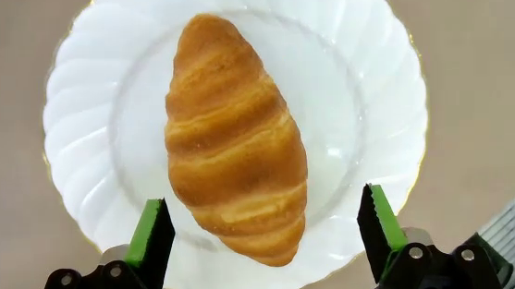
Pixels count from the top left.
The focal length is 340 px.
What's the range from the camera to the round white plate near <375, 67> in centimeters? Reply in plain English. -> Somewhere near 17.5 centimetres.
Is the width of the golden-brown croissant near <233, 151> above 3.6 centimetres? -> yep
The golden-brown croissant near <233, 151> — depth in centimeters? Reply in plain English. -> It's roughly 14.5 centimetres from the lens.
